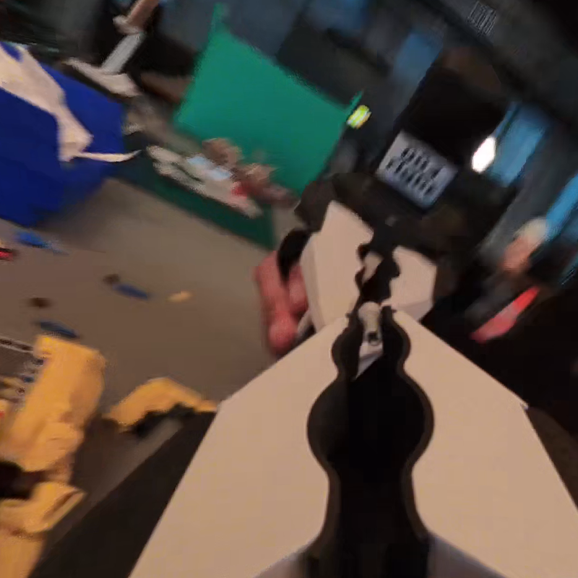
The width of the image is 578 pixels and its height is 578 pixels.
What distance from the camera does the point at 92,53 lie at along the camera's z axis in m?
3.250

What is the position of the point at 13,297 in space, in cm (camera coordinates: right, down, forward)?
(-18.0, 1.2, 38.3)

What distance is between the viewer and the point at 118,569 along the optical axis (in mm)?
67

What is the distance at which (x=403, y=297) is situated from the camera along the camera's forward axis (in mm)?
208

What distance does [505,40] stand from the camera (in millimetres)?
5095

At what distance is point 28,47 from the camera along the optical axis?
1104 mm

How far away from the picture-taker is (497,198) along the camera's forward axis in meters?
1.209

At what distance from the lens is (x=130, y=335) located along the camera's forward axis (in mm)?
399

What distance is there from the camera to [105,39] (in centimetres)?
315.0

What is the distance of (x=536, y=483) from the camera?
7.0cm

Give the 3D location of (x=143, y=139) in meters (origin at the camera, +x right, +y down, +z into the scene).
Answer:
(-0.260, -0.272, 1.089)

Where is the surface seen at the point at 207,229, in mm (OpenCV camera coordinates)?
(-102, -73, 749)
